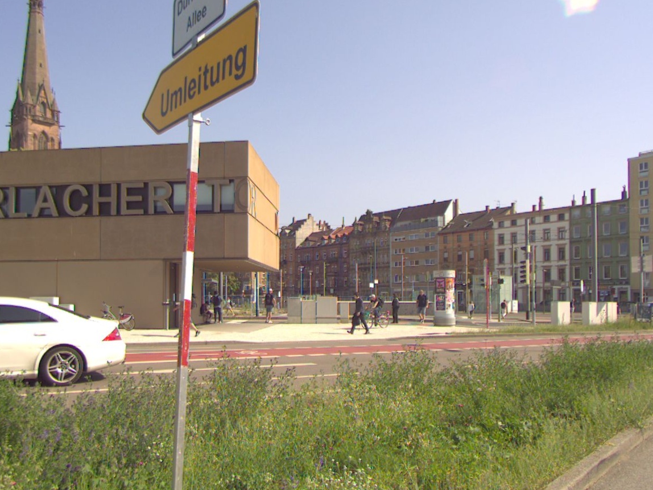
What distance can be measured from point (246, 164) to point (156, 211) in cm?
419

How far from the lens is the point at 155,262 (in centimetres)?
2285

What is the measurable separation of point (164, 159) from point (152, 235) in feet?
10.2

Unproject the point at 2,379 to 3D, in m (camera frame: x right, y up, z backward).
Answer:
(-5.28, -2.10, -8.54)

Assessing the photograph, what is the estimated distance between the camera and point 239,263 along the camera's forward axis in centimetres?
2839

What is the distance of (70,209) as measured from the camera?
915 inches

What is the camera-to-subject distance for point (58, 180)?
77.2ft

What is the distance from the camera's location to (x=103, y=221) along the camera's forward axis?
910 inches

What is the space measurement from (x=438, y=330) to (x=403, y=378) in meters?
16.0

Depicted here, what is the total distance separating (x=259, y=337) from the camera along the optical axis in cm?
1940

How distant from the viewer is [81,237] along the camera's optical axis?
23.1m

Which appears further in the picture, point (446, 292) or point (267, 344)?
point (446, 292)

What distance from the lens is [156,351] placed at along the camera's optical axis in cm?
1312

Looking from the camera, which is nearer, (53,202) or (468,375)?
(468,375)

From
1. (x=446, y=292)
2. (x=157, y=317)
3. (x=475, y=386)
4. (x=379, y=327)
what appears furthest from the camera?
(x=446, y=292)

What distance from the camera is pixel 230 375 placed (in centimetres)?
663

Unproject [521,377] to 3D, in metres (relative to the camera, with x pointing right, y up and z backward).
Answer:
(2.58, -1.71, -7.68)

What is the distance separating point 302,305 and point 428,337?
12.6 m

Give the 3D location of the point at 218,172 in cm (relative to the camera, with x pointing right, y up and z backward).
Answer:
(-452, 290, -2309)

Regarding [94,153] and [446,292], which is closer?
[94,153]

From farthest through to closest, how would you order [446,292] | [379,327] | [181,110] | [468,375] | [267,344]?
[446,292] → [379,327] → [267,344] → [468,375] → [181,110]

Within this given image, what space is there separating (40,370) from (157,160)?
621 inches

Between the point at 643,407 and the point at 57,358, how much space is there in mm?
8378
